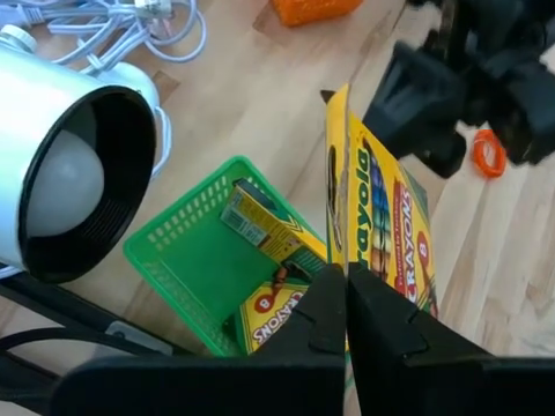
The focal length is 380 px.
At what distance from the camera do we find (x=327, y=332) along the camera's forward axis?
65 millimetres

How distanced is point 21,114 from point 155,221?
0.123 meters

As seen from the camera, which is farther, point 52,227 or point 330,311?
point 52,227

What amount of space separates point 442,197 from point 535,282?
13.9 cm

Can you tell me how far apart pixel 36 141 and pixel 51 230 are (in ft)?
0.193

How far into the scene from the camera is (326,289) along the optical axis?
8.5 cm

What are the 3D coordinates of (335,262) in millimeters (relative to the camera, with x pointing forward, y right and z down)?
(106, 17, 16)

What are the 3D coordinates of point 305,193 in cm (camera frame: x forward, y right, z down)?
(35.5, 2.8, -1.4)

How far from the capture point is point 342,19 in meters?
0.407

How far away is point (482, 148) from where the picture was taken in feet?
1.304

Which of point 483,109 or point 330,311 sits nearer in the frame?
point 330,311

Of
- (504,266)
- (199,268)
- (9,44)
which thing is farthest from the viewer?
(504,266)

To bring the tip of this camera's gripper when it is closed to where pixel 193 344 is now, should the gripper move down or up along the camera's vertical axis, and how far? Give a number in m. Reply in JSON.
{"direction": "down", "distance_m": 0.091}

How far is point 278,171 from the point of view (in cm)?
35.4

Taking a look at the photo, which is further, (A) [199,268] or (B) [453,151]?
(A) [199,268]

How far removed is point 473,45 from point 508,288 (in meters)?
0.272

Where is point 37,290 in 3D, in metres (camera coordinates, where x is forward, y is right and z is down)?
(0.285, -0.173, 0.060)

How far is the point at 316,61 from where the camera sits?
0.389 meters

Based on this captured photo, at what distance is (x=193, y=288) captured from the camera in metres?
0.318

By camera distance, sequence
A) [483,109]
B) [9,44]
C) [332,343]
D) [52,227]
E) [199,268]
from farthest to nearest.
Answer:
1. [199,268]
2. [483,109]
3. [9,44]
4. [52,227]
5. [332,343]

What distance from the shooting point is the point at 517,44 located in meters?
0.225

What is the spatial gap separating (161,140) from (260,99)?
101 millimetres

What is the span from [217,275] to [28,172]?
19.2cm

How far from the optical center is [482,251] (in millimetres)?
374

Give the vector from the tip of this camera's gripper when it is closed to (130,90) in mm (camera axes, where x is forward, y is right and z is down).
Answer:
(91, -95, -80)

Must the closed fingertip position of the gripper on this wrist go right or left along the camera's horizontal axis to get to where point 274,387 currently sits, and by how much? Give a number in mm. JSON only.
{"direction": "left", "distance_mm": 20}

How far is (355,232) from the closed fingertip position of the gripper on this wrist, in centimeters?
1.4
